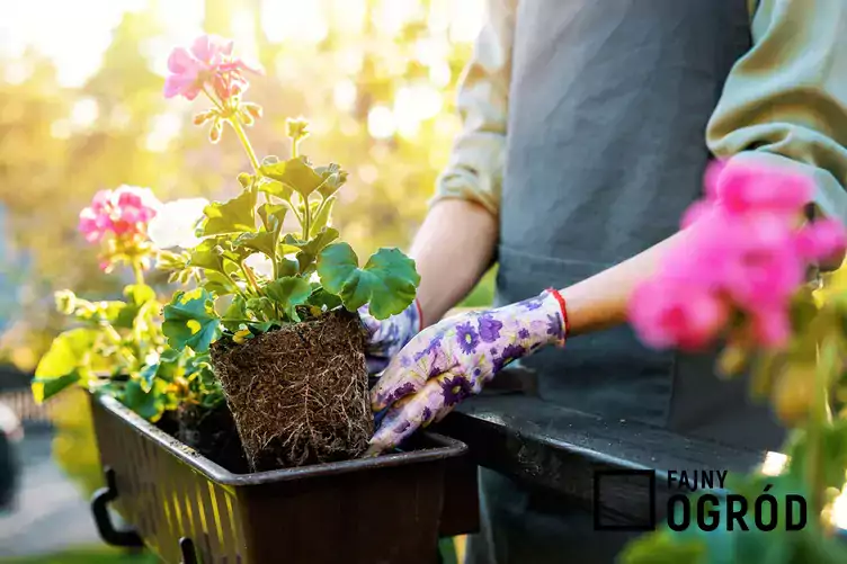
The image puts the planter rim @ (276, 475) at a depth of 90.6 centimetres.
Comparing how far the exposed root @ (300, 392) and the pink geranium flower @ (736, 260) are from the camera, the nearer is the pink geranium flower.
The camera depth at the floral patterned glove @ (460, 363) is 107.5 centimetres.
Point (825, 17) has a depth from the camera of 113.4 centimetres.
